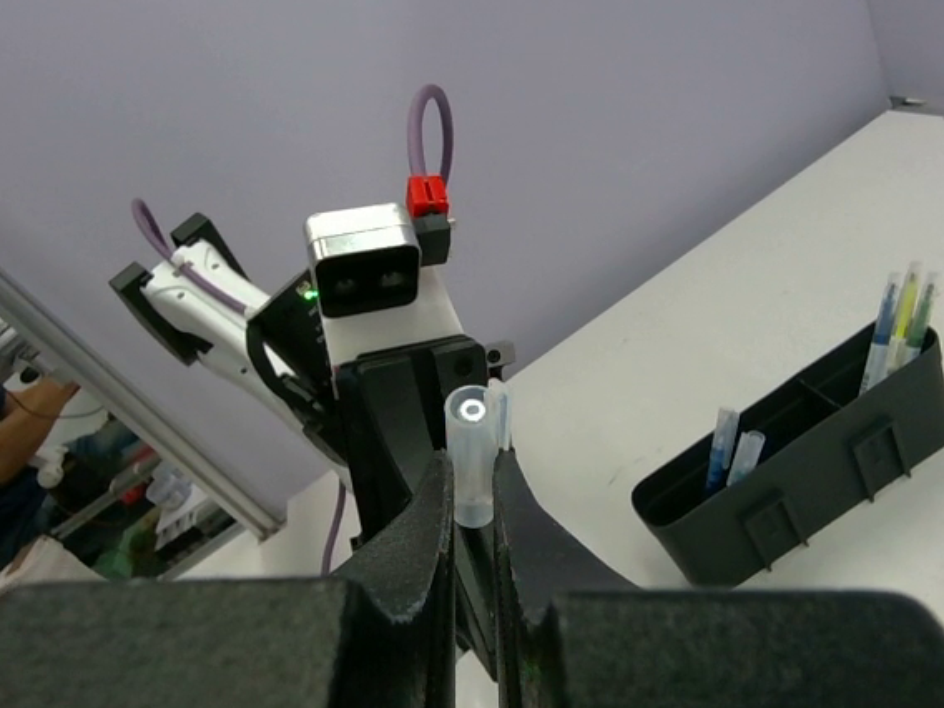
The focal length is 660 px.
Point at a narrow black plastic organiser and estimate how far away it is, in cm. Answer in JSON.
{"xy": [840, 446], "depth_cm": 45.1}
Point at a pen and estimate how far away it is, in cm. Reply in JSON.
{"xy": [883, 326], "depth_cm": 46.5}
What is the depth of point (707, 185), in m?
0.872
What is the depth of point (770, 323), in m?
0.680
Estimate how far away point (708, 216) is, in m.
0.892
